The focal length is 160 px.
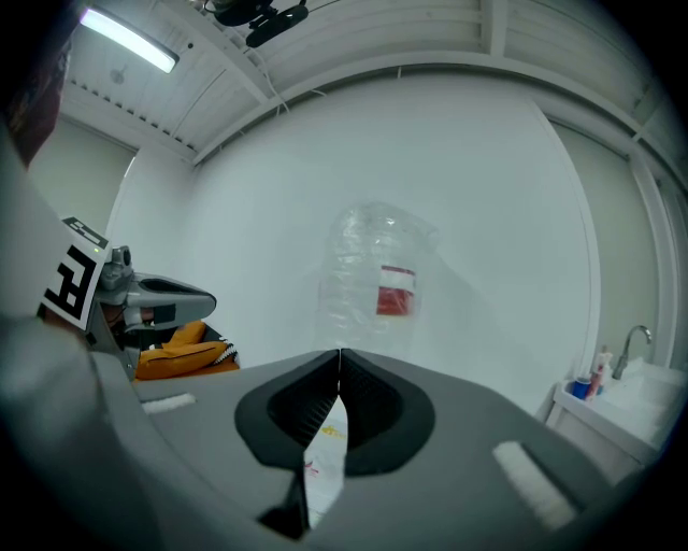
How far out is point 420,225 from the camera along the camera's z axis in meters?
0.381

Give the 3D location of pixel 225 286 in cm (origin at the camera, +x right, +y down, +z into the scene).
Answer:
(-84.2, 10.9, 103.0)

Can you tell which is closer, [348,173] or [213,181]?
[348,173]

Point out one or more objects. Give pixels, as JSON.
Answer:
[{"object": "tap", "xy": [620, 366]}]

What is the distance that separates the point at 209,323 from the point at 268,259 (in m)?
0.827

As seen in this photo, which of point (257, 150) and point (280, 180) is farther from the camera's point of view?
point (257, 150)

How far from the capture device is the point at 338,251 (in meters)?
0.405

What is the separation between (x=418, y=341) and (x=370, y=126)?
115.9 cm

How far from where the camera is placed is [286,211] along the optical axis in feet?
2.945

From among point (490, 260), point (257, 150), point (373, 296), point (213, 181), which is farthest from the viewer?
point (213, 181)

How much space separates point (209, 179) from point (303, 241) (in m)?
2.047

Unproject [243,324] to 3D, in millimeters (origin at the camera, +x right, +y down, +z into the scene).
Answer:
(-611, 330, 900)

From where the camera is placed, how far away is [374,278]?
34.9 cm

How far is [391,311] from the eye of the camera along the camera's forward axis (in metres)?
0.339

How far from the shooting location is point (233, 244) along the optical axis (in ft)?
3.483

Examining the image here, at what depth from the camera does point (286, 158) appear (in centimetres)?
100.1

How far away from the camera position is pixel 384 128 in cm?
73.5

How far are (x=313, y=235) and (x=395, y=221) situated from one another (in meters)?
0.504
